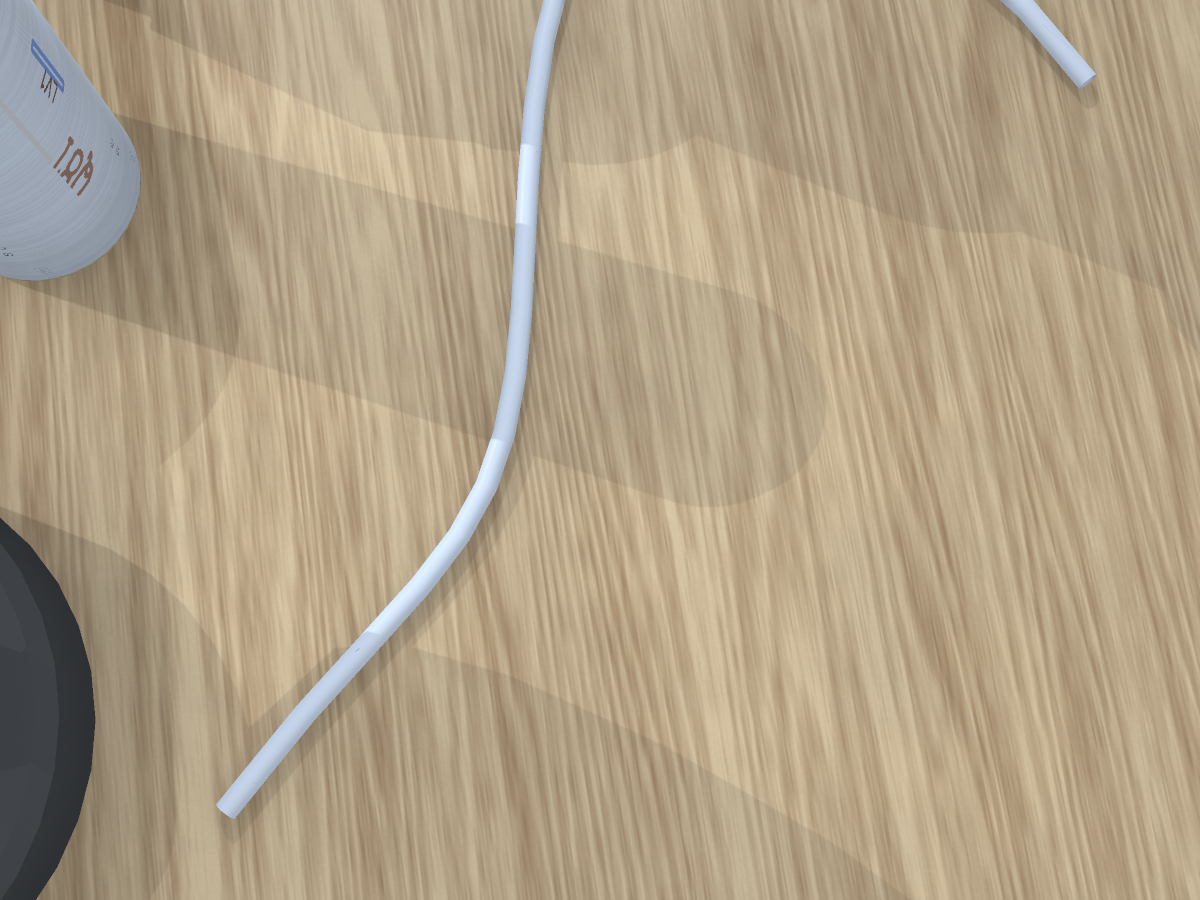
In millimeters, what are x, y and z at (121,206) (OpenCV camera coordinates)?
(-124, -63, 392)

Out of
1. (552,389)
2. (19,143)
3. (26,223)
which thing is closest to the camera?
(19,143)

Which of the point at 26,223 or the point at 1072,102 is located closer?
the point at 26,223

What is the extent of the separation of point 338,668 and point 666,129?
169 millimetres

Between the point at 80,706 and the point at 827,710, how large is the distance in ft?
0.60

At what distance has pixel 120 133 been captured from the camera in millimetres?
390

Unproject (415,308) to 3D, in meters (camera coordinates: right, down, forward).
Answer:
(-0.049, -0.038, 0.402)

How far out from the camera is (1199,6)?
42.4cm

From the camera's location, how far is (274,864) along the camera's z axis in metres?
0.37

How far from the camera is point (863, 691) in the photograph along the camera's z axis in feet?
1.26

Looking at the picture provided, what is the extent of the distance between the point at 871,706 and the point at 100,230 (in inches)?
9.10

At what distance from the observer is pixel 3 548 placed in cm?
35.6

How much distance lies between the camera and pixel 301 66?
1.364 ft

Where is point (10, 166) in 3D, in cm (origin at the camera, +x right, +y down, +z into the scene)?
(-13.1, -6.3, 33.7)

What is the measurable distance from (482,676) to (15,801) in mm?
112

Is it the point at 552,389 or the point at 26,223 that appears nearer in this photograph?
the point at 26,223

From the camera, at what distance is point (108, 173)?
1.240 ft

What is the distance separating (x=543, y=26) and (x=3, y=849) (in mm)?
248

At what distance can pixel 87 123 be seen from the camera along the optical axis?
1.179 feet

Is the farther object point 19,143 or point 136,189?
point 136,189

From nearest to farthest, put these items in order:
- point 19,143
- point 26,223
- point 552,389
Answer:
point 19,143
point 26,223
point 552,389

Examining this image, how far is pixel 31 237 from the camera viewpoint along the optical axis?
14.56 inches

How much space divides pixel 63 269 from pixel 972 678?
0.842ft
